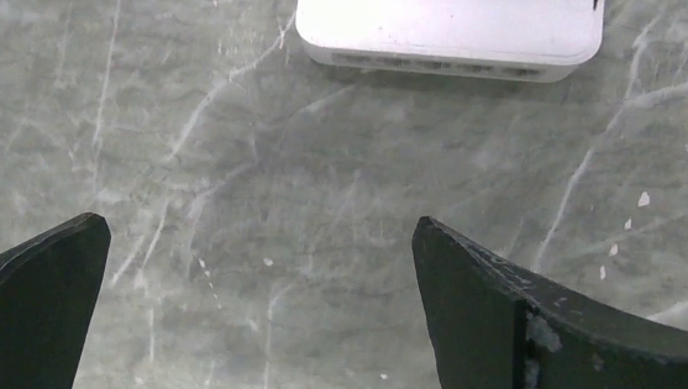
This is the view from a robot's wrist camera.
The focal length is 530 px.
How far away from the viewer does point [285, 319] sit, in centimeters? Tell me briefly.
Looks like 20.5 cm.
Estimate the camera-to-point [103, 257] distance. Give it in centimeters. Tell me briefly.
That's 14.0 cm.
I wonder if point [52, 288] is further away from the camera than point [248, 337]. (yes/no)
No
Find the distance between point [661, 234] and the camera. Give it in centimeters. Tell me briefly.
It's 20.1 cm away.
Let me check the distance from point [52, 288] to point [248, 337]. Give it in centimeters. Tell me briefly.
Estimated: 10.6 cm.
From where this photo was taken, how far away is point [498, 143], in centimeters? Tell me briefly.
Point [498, 143] sits about 20.6 cm away.
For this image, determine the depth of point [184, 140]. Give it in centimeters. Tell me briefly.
Somewhere near 21.1 cm.
